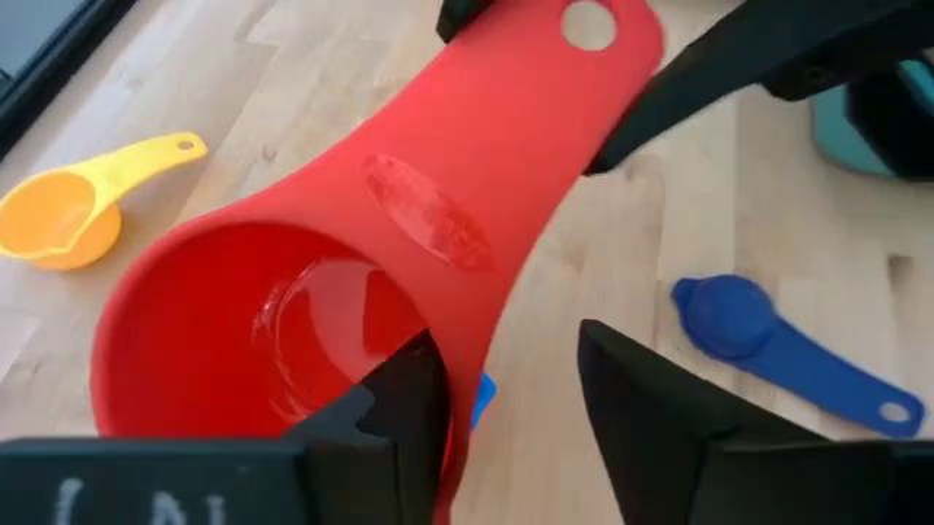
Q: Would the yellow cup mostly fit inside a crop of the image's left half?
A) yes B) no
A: A)
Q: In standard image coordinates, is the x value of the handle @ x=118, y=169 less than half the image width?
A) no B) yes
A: B)
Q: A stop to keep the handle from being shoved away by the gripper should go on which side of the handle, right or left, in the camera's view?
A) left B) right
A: A)
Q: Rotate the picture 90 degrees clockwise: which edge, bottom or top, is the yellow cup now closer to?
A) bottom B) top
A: B)
